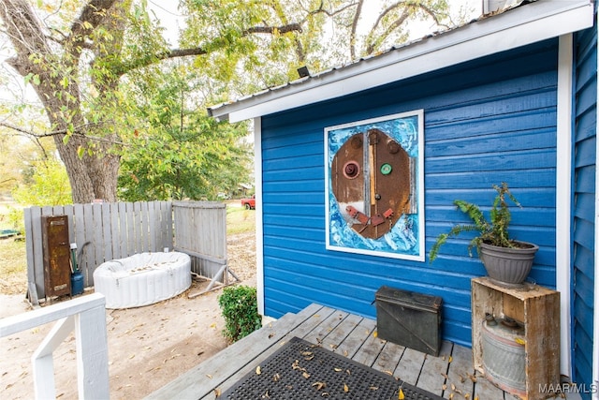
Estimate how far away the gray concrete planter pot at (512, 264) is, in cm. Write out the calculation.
Edges: (479, 249), (538, 249)
Real size ~ 34.7 cm
Apparent size = 538 - 479 = 59 px
Focal length ~ 260 px
Distance = focal length * real size / apparent size = 260 * 34.7 / 59 = 152.9 cm
